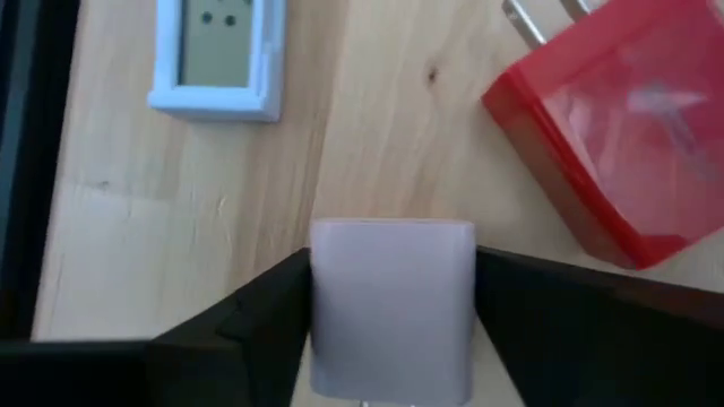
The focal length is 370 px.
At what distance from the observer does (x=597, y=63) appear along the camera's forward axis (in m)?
0.078

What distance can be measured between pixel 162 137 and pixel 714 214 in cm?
14.9

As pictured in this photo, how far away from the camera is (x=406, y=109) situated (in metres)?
0.111

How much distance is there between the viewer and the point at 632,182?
0.258ft

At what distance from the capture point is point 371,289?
0.289 feet

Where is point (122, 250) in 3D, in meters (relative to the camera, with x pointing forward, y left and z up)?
(0.125, 0.081, -0.017)

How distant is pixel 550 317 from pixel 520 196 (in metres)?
0.047

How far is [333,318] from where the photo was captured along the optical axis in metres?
0.089

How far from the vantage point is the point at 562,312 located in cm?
6.5

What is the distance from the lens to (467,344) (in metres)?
0.088

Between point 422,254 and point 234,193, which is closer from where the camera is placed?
point 422,254

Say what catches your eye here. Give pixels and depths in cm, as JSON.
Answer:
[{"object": "labelled rectangle", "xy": [216, 51], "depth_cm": 10.5}, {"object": "pale lilac block", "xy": [390, 305], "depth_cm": 8.8}, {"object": "red block", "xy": [617, 126], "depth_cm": 7.8}]

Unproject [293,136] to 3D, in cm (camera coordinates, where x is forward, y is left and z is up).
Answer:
(11.6, 2.1, 2.0)

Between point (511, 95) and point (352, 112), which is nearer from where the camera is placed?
point (511, 95)

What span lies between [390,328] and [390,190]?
4.2cm

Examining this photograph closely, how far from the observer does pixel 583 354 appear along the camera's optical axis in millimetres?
60

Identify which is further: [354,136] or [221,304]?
[354,136]
